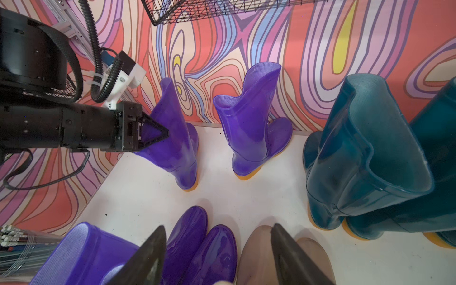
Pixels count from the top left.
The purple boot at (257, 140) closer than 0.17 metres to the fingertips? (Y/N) N
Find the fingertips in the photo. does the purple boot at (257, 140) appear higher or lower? higher
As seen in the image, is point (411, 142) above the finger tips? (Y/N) Y
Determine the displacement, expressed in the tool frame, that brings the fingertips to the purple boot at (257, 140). 0.077 metres right, then 0.062 metres down, then 0.249 metres forward
